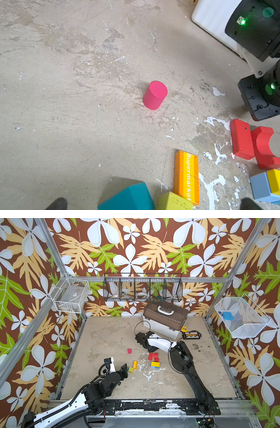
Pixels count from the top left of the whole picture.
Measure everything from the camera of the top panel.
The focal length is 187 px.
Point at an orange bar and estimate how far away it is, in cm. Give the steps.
Pixel: (186, 175)
Endpoints: (174, 177), (198, 177)
Apparent size = 198 - 174 = 24 px
Actual size ≈ 3.1 cm
Depth = focal length * actual size / apparent size = 187 * 3.1 / 24 = 24.2 cm
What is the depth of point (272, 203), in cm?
27.4
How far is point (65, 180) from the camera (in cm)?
19.6
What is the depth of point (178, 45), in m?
0.41
